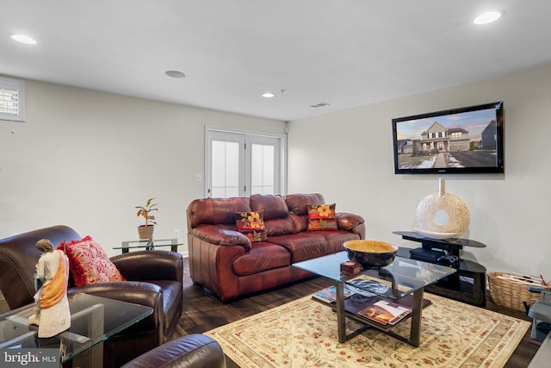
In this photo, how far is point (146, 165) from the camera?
14.0 feet

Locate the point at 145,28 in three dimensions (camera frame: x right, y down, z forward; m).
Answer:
(-1.01, -1.21, 2.22)

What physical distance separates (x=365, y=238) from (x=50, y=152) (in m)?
4.38

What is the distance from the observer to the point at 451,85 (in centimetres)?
358

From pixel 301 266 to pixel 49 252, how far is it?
181 centimetres

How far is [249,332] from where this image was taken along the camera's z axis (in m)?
2.27

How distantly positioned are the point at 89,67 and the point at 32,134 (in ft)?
4.01

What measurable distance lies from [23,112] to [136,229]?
194 centimetres

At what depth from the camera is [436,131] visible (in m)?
3.63

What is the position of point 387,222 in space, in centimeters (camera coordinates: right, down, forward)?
(168, 58, 426)

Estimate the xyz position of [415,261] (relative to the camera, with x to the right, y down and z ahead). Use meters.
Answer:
(1.28, 0.71, 2.61)

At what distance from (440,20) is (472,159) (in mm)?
1892

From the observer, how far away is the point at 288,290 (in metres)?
3.17

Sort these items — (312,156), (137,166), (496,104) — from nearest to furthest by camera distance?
1. (496,104)
2. (137,166)
3. (312,156)

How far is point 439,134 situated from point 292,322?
290cm

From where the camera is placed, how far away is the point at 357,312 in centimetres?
221

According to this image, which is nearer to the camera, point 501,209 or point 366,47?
point 366,47

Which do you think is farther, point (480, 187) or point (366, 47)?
point (480, 187)

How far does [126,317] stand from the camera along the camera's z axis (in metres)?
1.25

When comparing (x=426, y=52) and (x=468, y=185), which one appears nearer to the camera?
(x=426, y=52)

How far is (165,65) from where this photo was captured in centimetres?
293

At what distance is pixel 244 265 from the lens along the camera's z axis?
2789mm

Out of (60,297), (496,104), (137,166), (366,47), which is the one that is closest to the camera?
(60,297)
